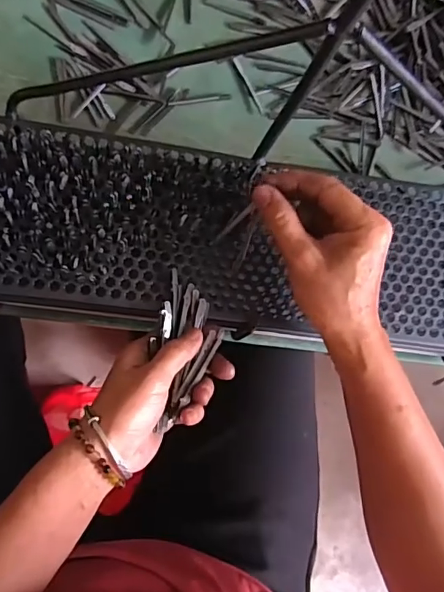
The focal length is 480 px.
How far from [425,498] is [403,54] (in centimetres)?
45.0

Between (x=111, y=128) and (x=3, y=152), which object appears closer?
(x=3, y=152)

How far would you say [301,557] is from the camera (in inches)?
18.61

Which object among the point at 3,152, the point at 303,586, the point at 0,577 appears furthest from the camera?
the point at 303,586

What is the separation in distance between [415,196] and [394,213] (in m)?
0.03

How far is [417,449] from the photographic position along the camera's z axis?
1.066 feet

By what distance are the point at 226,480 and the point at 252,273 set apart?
0.668ft

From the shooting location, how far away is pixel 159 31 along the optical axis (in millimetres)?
502

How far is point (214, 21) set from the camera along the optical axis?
1.704 ft

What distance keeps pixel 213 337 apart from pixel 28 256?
0.16 metres

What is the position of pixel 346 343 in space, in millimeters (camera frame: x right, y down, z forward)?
(82, 33, 328)

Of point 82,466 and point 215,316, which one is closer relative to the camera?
point 82,466

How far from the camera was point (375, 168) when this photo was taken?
0.52 meters

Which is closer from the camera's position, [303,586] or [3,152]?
[3,152]

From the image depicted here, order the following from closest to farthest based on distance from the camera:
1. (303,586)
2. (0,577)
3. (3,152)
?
(0,577) → (3,152) → (303,586)

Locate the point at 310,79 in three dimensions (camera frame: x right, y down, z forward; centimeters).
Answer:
(5.5, -13.7, 32.4)

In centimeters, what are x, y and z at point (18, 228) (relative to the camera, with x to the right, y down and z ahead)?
(-15.7, -5.0, 36.1)

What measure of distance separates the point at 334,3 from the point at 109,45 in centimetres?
24.7

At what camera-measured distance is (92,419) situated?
31.0 cm

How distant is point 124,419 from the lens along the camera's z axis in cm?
31.1

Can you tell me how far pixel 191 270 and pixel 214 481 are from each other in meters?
0.21

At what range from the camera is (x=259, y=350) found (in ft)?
1.54

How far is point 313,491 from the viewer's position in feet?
1.66
